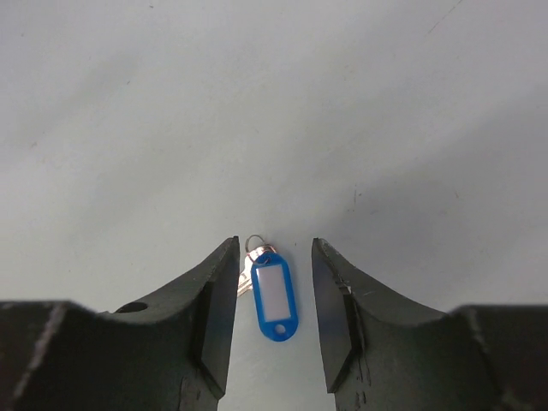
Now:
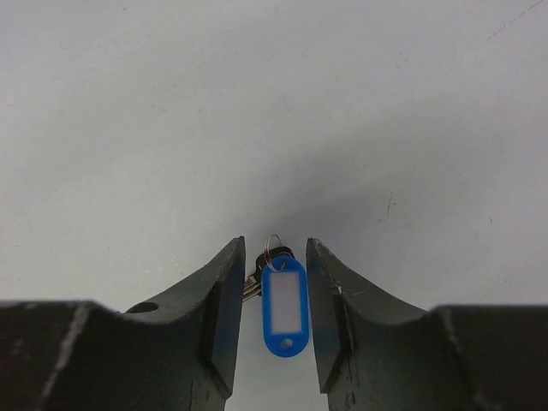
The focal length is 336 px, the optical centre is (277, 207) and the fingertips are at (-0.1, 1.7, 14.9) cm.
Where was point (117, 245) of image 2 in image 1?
[138, 261]
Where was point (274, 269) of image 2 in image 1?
[258, 263]
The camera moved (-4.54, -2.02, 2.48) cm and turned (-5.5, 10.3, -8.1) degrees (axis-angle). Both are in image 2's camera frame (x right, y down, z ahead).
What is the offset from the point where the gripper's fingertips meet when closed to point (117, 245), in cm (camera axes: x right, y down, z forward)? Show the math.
Match in image 1: (138, 261)
Lens distortion: small
Without the rotation = (138, 261) rotated by (5.5, -10.3, 8.1) degrees = (58, 206)
Shift in x = 58 − 117 = -59 px
Pixels from centre = 58 − 277 = -219 px
Depth = (focal length × move right − pixels from centre × move ahead) ÷ shift = (336 × (-4.54) − (-219) × 2.48) ÷ (-59) = (-1525.44 − (-543.12)) ÷ (-59) = -982.32 ÷ (-59) = 16.6 cm
Right of the camera = (x − centre x) × depth ÷ focal length = (117 − 277) × 16.6 ÷ 336 = -7.9 cm
Down from the camera = (y − centre y) × depth ÷ focal length = (245 − 207) × 16.6 ÷ 336 = 1.9 cm
From the fingertips = (right, down, depth) − fingertips = (-7.9, 1.9, 16.6) − (-0.1, 1.7, 14.9) = (-7.8, 0.2, 1.7) cm
Between the fingers? no
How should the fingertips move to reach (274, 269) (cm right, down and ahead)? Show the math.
Match in image 1: (258, 263)
Lens distortion: small
Without the rotation = (258, 263) rotated by (5.5, -10.3, 8.1) degrees = (191, 224)
Shift in x = 191 − 274 = -83 px
Pixels from centre = 191 − 277 = -86 px
Depth = (focal length × move right − pixels from centre × move ahead) ÷ shift = (336 × (-4.54) − (-86) × 2.48) ÷ (-83) = (-1525.44 − (-213.28)) ÷ (-83) = -1312.16 ÷ (-83) = 15.8 cm
Right of the camera = (x − centre x) × depth ÷ focal length = (274 − 277) × 15.8 ÷ 336 = -0.1 cm
Down from the camera = (y − centre y) × depth ÷ focal length = (269 − 207) × 15.8 ÷ 336 = 2.9 cm
From the fingertips = (right, down, depth) − fingertips = (-0.1, 2.9, 15.8) − (-0.1, 1.7, 14.9) = (0.0, 1.2, 0.9) cm
Between the fingers? maybe
